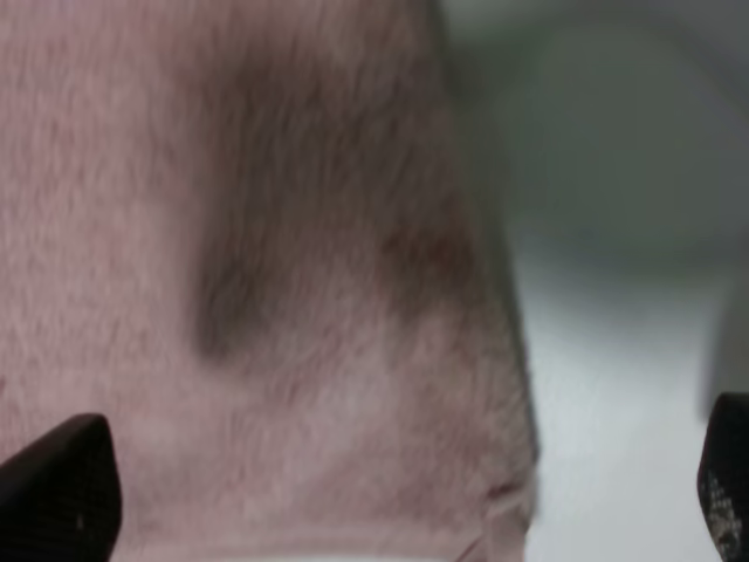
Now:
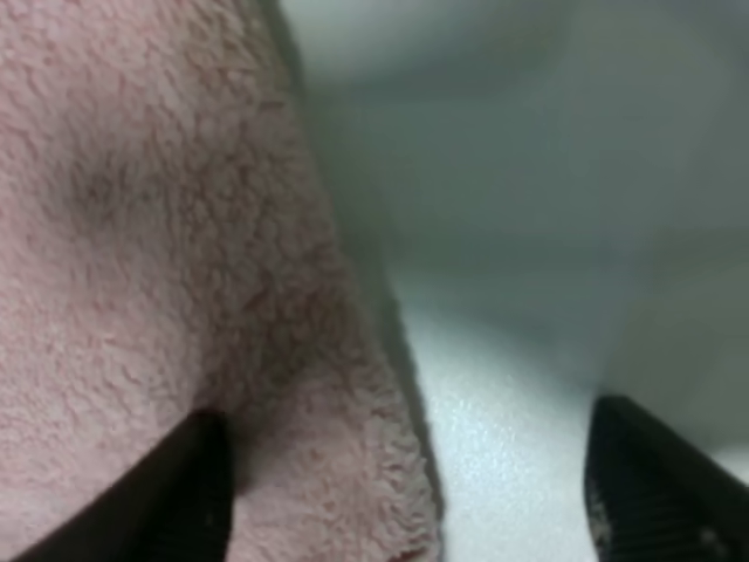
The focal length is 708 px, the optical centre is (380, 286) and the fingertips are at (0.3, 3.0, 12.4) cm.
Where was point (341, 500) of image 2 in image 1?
[450, 432]
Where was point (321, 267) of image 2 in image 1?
[452, 213]
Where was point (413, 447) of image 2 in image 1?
[517, 388]
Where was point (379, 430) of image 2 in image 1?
[489, 368]
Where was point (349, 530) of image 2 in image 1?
[456, 460]
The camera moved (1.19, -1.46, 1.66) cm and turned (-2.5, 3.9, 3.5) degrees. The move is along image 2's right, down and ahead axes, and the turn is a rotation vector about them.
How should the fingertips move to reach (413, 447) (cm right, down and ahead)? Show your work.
In image 1: (517, 388)
Lens distortion: small
With the camera's turn undone = (517, 388) rotated by (2.5, -3.9, -3.5) degrees = (472, 349)
Shift in y = 349 - 447 = -98 px
Pixels from centre = 349 - 286 = 63 px
Depth = (focal length · move down - pixels from centre · move ahead) / shift = (708 · (-1.46) - 63 · 1.66) / (-98) = (-1033.68 - 104.58) / (-98) = -1138.26 / (-98) = 11.6 cm
Right of the camera = (x - centre x) · depth / focal length = (413 - 380) · 11.6 / 708 = 0.5 cm
Down from the camera = (y - centre y) · depth / focal length = (447 - 286) · 11.6 / 708 = 2.6 cm
From the fingertips = (right, down, depth) - fingertips = (0.5, 2.6, 11.6) - (0.3, 3.0, 12.4) = (0.2, -0.4, -0.8) cm
Would closing now pinch that exact spot? yes
